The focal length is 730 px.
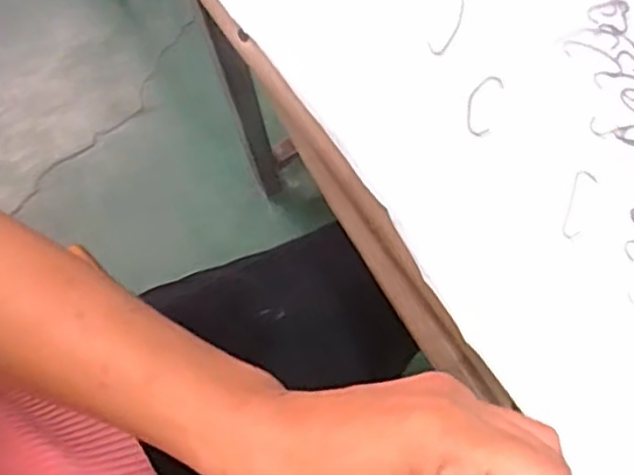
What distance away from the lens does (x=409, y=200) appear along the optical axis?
0.39m

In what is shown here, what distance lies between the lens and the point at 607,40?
0.41 m

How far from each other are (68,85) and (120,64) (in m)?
0.09

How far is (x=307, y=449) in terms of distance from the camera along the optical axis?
24.8cm

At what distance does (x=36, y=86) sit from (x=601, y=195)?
1.07m

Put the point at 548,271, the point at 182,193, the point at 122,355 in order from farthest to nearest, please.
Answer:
the point at 182,193
the point at 548,271
the point at 122,355

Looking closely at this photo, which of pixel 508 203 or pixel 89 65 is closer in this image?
pixel 508 203

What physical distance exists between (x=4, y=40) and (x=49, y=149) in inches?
9.31

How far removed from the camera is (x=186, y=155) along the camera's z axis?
124.5cm

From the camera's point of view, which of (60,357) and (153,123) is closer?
(60,357)

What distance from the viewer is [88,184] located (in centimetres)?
122.4

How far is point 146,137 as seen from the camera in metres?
1.25

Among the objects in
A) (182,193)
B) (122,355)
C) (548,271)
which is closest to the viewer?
(122,355)

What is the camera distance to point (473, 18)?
0.41 metres

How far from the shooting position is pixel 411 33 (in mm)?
409

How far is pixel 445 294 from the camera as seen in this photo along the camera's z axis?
0.38m

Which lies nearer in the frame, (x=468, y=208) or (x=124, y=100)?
(x=468, y=208)

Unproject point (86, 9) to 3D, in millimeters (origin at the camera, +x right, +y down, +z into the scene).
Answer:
(-396, -393, 1268)

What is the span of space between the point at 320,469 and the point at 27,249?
14.8 centimetres

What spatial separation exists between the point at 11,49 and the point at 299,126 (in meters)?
1.03

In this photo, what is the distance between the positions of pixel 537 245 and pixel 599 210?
4.0 centimetres

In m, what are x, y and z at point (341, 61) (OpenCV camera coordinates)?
(0.014, -0.101, 0.415)

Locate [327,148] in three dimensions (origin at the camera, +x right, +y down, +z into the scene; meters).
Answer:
(0.006, -0.052, 0.429)
